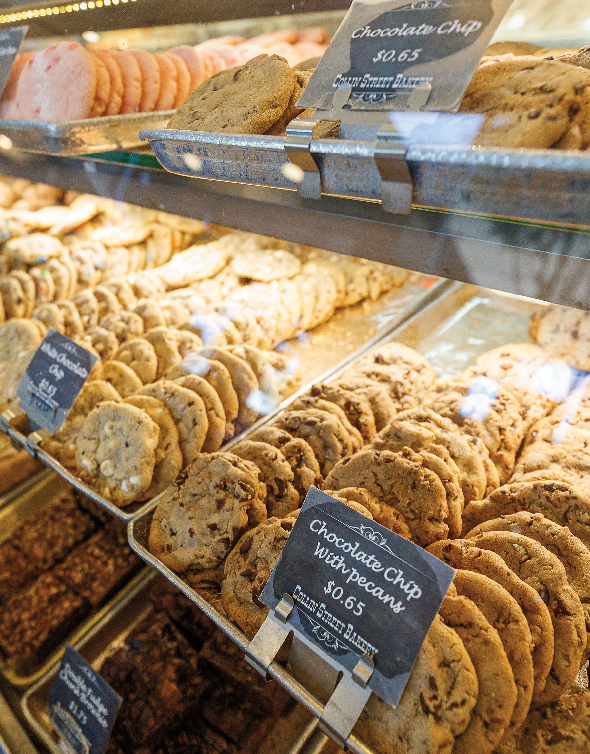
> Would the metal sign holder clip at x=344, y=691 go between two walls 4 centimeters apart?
nope
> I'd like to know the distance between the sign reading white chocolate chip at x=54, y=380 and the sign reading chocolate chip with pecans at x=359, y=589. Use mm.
approx. 348 millimeters
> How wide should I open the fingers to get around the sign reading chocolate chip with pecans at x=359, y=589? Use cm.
approx. 10.2 centimeters
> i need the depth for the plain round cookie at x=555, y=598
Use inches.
approx. 14.2 inches
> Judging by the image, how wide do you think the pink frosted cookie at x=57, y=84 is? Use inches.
approx. 3.3 inches
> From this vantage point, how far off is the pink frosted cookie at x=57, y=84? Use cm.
approx. 55.7 centimeters
